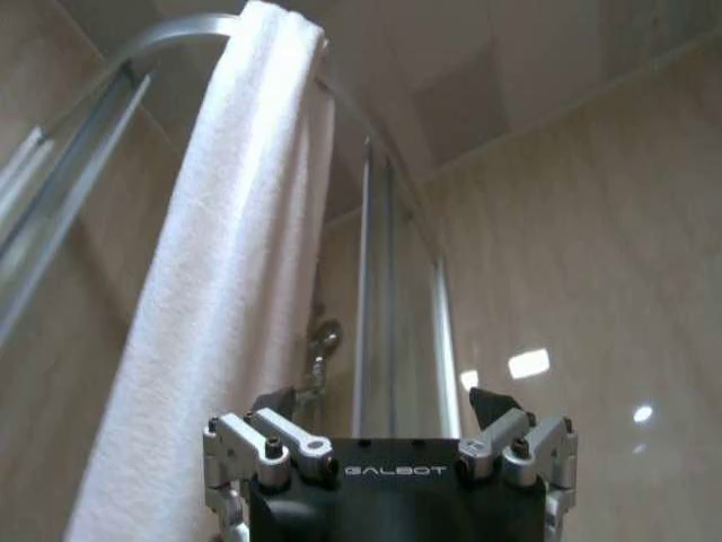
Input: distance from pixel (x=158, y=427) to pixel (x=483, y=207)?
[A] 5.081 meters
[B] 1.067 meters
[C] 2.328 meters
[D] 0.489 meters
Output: [B] 1.067 meters
